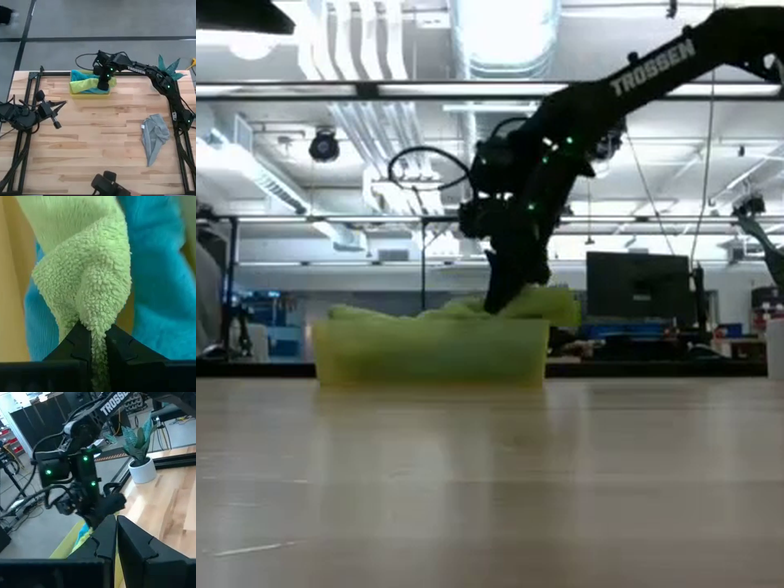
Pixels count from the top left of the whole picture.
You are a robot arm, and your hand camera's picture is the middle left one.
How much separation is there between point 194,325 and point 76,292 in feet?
0.302

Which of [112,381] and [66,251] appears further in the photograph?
[66,251]

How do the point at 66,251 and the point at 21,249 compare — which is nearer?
the point at 66,251

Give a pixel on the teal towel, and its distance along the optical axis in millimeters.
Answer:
(169, 305), 140 millimeters

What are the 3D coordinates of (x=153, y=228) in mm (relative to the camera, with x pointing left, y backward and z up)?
(-44, -147, 53)

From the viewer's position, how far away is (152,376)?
4.3 cm

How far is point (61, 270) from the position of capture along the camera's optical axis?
102 mm

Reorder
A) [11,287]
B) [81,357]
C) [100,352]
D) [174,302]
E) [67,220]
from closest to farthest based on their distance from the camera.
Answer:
[81,357] → [100,352] → [67,220] → [174,302] → [11,287]

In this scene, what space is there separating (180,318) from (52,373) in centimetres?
12.5

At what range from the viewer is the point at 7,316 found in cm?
18.4

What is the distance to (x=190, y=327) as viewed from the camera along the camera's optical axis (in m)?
0.135

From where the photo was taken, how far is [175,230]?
14.7 cm

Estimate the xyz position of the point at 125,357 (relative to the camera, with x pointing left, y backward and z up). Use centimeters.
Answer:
(-0.9, -6.1, -2.2)

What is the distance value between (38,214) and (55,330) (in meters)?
0.082

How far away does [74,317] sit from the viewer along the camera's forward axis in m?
0.102

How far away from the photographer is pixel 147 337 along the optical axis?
0.132 metres

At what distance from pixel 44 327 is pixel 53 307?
1.09 inches

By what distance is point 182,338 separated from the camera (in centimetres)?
13.2
